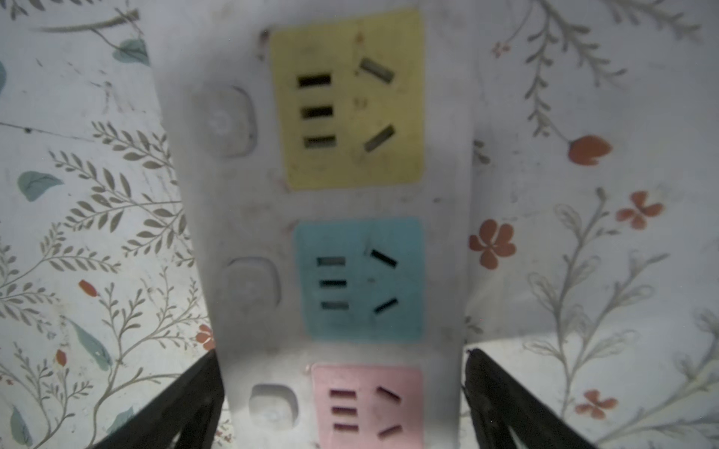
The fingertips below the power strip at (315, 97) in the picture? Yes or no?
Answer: yes
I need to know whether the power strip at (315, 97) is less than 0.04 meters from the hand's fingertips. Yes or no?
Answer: no
